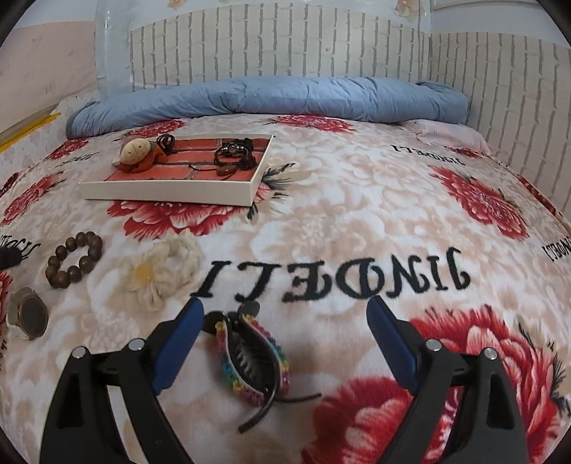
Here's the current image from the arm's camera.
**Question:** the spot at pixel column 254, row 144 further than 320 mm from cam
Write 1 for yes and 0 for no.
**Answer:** 1

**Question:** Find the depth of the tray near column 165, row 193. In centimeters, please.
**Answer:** 27.6 cm.

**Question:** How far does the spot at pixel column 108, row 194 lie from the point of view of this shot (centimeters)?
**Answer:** 28.1 cm.

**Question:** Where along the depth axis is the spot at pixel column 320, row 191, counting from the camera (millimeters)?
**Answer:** 320 mm.

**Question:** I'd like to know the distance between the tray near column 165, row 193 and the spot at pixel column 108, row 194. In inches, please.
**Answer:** 4.8 in.

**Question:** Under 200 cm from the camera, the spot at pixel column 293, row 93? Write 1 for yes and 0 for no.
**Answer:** 1

